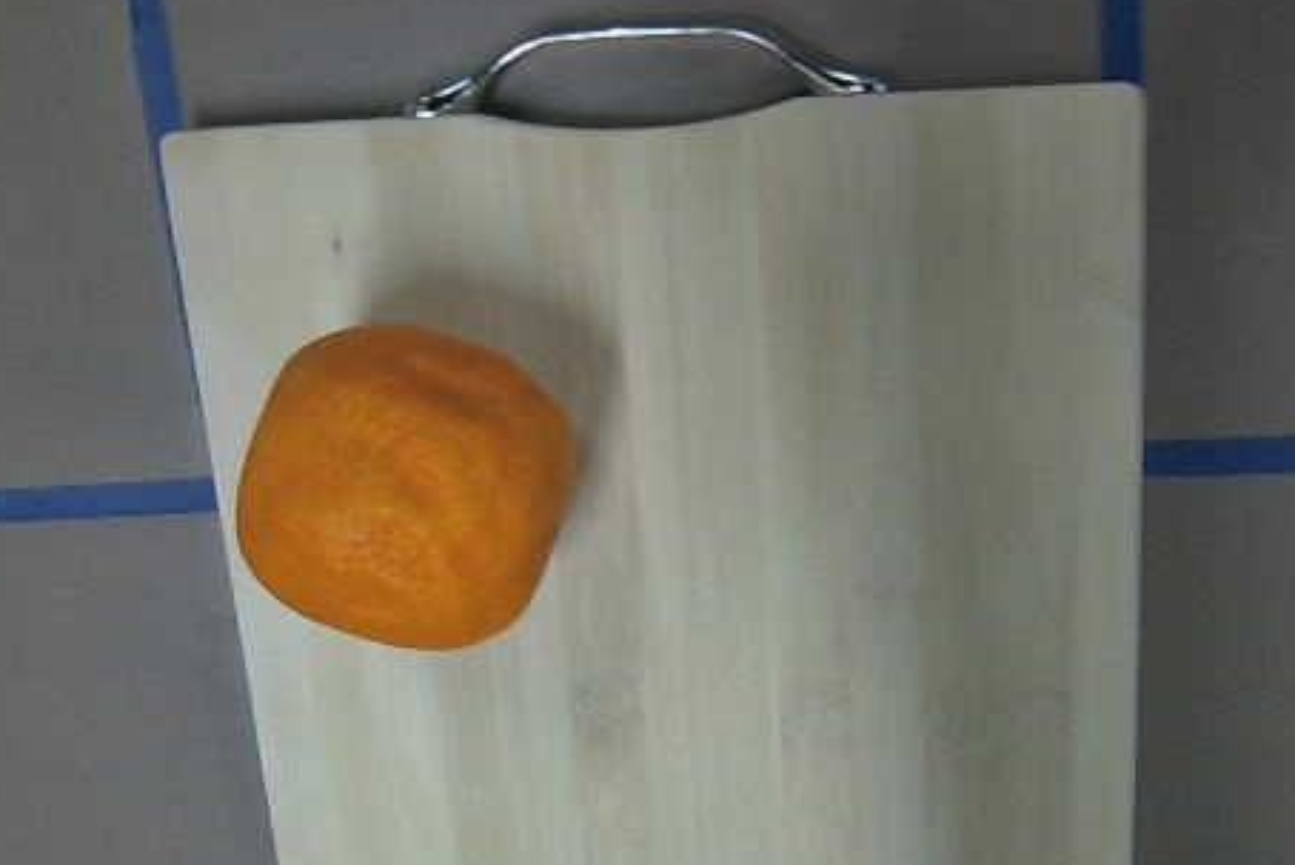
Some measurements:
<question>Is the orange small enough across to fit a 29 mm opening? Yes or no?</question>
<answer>no</answer>
